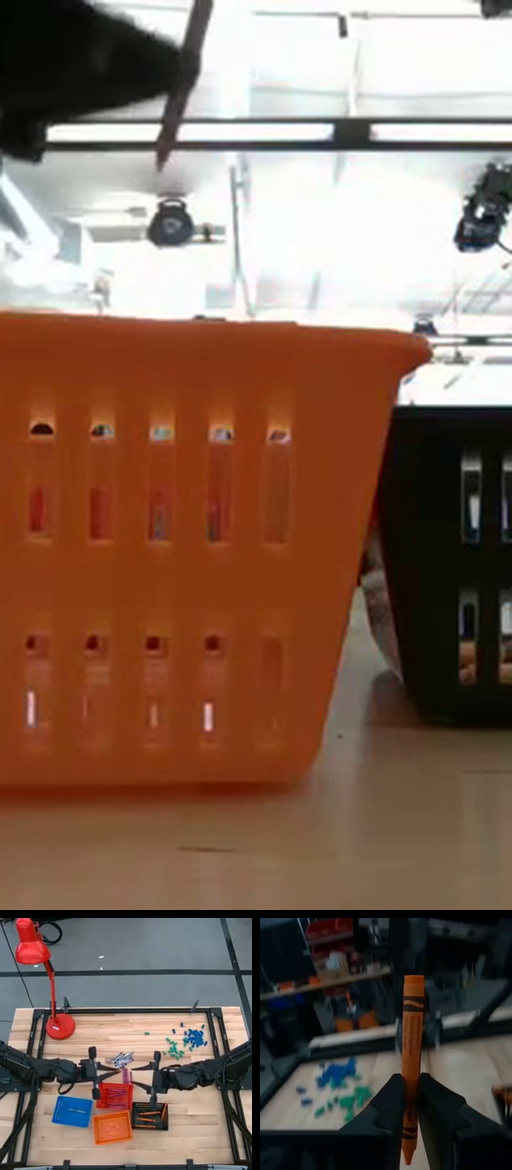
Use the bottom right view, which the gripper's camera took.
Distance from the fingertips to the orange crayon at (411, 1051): 0.019m.
